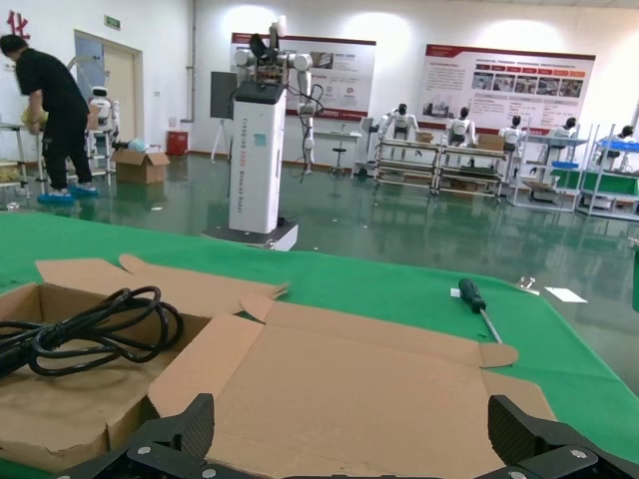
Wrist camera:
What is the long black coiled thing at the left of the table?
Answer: A bundled cable
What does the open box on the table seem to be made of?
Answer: Brown cardboard
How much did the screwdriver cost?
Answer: The photo can't tell me its price.
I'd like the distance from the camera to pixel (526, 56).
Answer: roughly 5.85 m
